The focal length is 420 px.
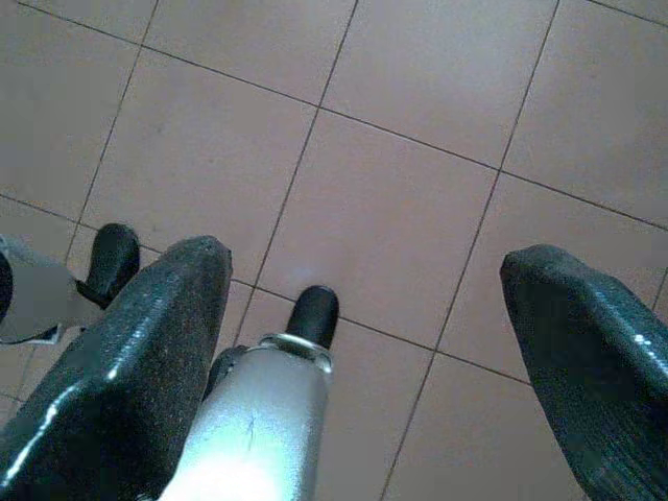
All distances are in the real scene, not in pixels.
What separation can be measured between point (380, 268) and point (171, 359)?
22.97 inches

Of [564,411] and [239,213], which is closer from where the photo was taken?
[564,411]

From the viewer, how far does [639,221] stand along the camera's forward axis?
2.074 feet

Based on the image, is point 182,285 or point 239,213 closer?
point 182,285

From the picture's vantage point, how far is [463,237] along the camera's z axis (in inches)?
25.18

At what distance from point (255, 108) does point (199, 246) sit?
0.607m

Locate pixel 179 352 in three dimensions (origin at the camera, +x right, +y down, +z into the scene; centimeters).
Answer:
(-2.6, 1.8, 7.0)

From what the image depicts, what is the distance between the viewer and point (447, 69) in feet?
2.085

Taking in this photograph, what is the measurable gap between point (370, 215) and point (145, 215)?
0.345 metres

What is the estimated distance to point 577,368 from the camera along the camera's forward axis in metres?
0.071

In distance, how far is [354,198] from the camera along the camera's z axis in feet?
2.113

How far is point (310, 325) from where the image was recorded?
24.51 inches

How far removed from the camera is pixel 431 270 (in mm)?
642

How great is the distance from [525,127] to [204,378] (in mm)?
663

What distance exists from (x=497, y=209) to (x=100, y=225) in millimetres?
607

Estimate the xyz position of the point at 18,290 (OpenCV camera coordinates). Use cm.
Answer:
(-28.3, 4.1, 37.5)

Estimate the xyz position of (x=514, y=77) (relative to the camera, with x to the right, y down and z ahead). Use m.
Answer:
(0.267, -0.251, 0.633)

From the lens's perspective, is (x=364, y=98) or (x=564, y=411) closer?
(x=564, y=411)

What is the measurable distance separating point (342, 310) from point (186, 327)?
1.888ft

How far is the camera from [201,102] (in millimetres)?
649

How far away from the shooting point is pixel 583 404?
0.070m
